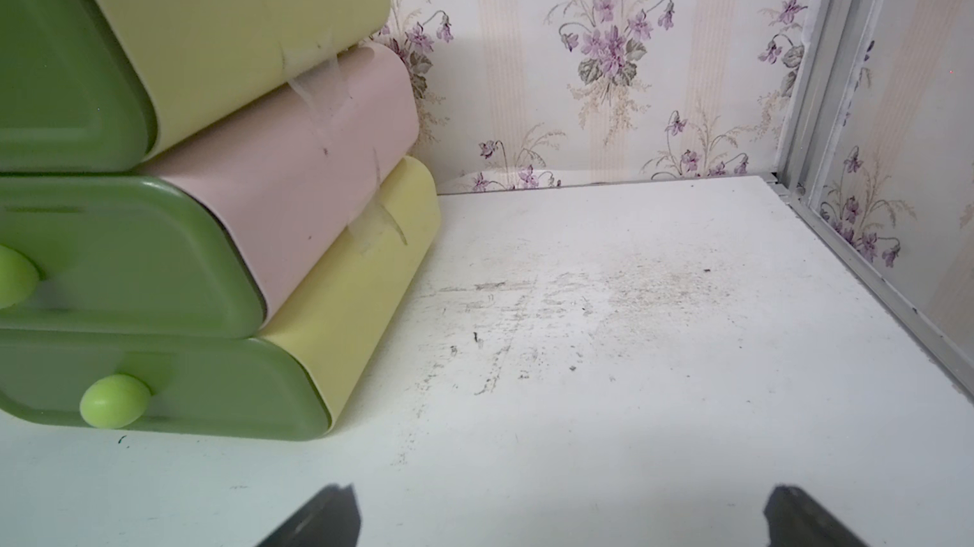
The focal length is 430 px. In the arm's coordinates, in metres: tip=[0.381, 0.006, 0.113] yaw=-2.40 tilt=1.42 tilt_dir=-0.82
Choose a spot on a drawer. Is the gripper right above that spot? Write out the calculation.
Drawer: at (134, 83)
Spot straight below the gripper: below the picture
Offset right in the picture ~ -0.128 m
Offset up in the picture ~ 0.089 m
Picture right, in the arm's axes = (cos(yaw), sin(yaw)) = (cos(-2.40), sin(-2.40)) = (-0.737, -0.675)
Picture up, in the arm's axes = (-sin(yaw), cos(yaw)) = (0.675, -0.737)
Move = offset right * picture right + offset up * picture up = -0.128 * (-0.737, -0.675) + 0.089 * (0.675, -0.737) = (0.154, 0.021) m
Goal = tip + move = (0.381, 0.006) + (0.154, 0.021) = (0.535, 0.027) m
Length of the move = sqrt(0.154**2 + 0.021**2) = 0.155 m
Lined up (within 0.02 m)? 0.155 >= 0.02, so no
